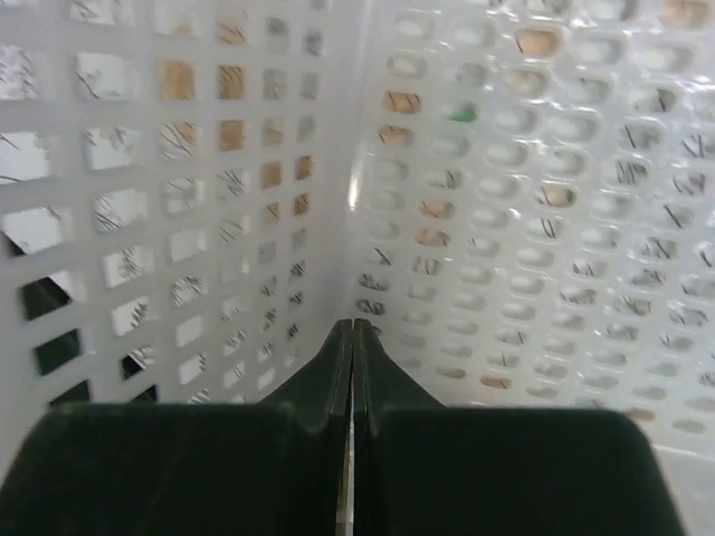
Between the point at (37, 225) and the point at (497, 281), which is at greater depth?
the point at (37, 225)
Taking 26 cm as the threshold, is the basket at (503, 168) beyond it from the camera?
nope
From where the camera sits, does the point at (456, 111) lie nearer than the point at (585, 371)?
yep
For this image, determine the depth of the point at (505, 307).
14.7 cm
